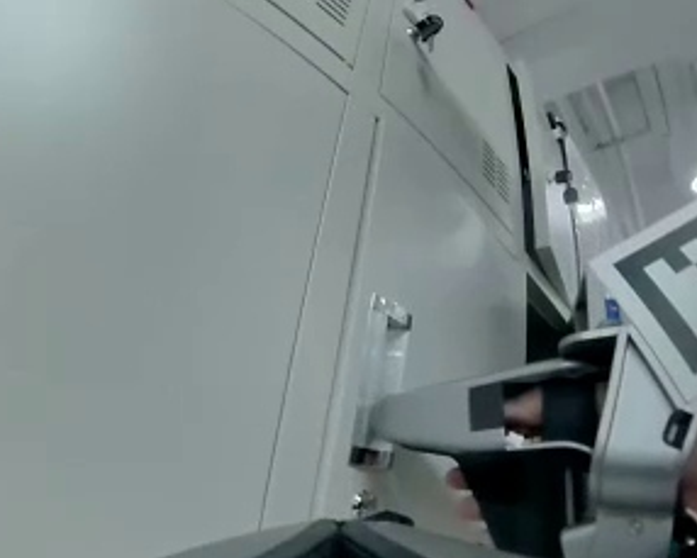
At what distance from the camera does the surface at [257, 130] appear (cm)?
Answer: around 19.8 centimetres
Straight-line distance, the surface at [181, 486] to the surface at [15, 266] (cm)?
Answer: around 10.9 centimetres
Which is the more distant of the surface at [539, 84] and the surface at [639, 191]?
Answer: the surface at [639, 191]
